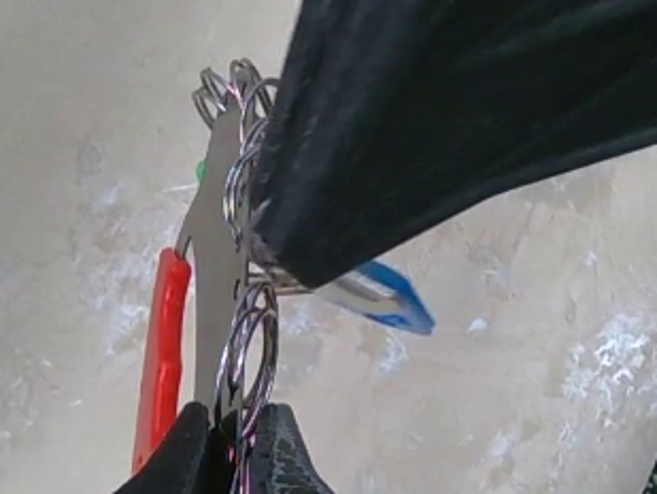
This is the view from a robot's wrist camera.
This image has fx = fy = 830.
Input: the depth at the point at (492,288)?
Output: 43.6 cm
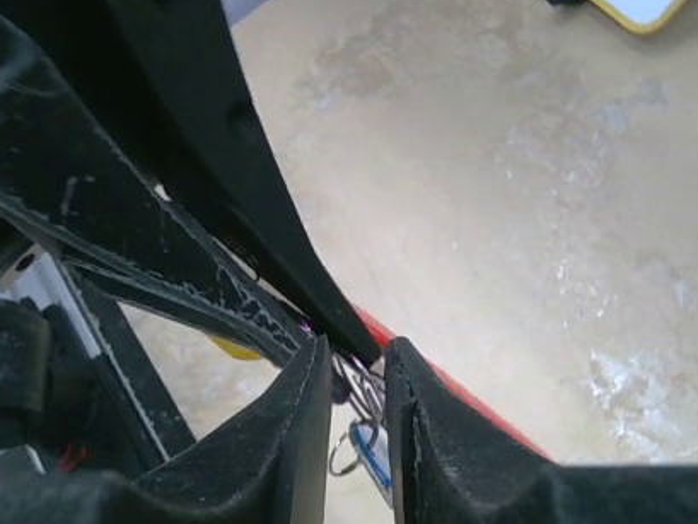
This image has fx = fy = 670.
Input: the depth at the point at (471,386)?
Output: 48.0 cm
